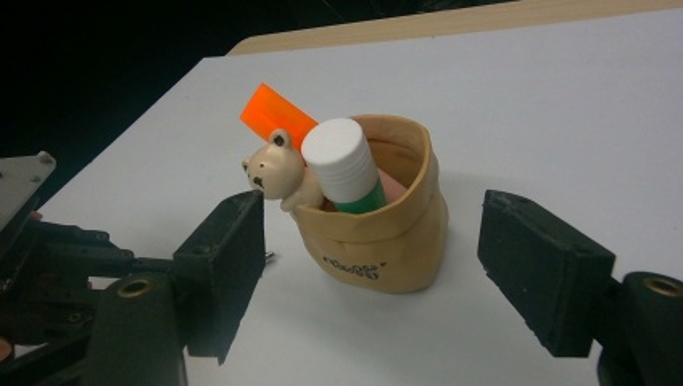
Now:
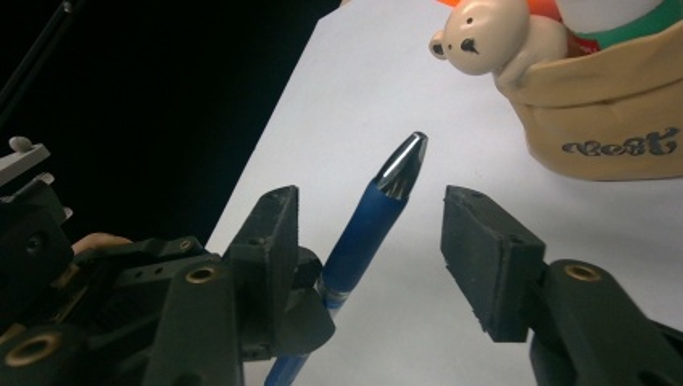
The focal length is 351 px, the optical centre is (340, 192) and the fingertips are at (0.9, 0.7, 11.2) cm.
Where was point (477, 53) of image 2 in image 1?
[263, 188]
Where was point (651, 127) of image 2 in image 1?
[364, 262]
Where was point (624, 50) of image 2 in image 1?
[343, 217]
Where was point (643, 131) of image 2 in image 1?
[360, 263]
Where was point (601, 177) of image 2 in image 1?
[348, 282]
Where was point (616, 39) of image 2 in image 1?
[343, 208]
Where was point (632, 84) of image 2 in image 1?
[350, 237]
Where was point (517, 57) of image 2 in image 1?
[294, 194]
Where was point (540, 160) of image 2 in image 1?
[315, 260]
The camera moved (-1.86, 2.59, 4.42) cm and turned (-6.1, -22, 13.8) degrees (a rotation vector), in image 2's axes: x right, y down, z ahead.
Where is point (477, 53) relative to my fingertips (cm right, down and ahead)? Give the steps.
Match in image 1: (263, 188)
Lens distortion: small
Corrected for the turn = (263, 188) rotated by (6.1, 22, -13.8) degrees = (395, 153)
Shift in y = 153 - 53 = 100 px
Pixels from centre = 153 - 192 = -39 px
Depth = (focal length * move down - pixels from centre * move ahead) / shift = (351 * 2.59 - (-39) * 4.42) / 100 = (909.09 - (-172.38)) / 100 = 1081.47 / 100 = 10.8 cm
Right of the camera = (x - centre x) * depth / focal length = (477 - 340) * 10.8 / 351 = 4.2 cm
Down from the camera = (y - centre y) * depth / focal length = (53 - 192) * 10.8 / 351 = -4.3 cm
From the fingertips = (right, down, depth) - fingertips = (4.2, -4.3, 10.8) - (0.9, 0.7, 11.2) = (3.3, -5.0, -0.4) cm
Between the fingers? no
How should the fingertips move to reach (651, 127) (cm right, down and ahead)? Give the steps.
Match in image 1: (364, 262)
Lens distortion: small
Corrected for the turn = (364, 262) rotated by (6.1, 22, -13.8) degrees = (522, 204)
Shift in x = 522 - 651 = -129 px
Pixels from centre = 522 - 340 = 182 px
Depth = (focal length * move right - pixels from centre * move ahead) / shift = (351 * (-1.86) - 182 * 4.42) / (-129) = (-652.86 - 804.44) / (-129) = -1457.3 / (-129) = 11.3 cm
Right of the camera = (x - centre x) * depth / focal length = (651 - 340) * 11.3 / 351 = 10.0 cm
Down from the camera = (y - centre y) * depth / focal length = (127 - 192) * 11.3 / 351 = -2.1 cm
From the fingertips = (right, down, depth) - fingertips = (10.0, -2.1, 11.3) - (0.9, 0.7, 11.2) = (9.1, -2.8, 0.1) cm
Between the fingers? no
